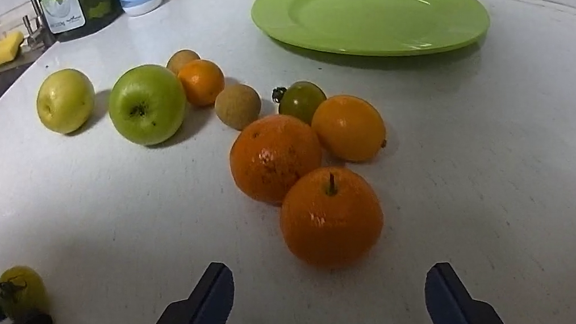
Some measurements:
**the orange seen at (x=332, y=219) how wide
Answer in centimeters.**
~4.0cm

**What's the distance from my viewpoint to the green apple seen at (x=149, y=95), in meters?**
~0.177m

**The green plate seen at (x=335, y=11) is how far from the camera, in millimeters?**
~317mm

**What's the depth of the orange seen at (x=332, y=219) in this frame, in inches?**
~5.0in

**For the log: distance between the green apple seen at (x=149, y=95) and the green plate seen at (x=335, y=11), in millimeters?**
~211mm

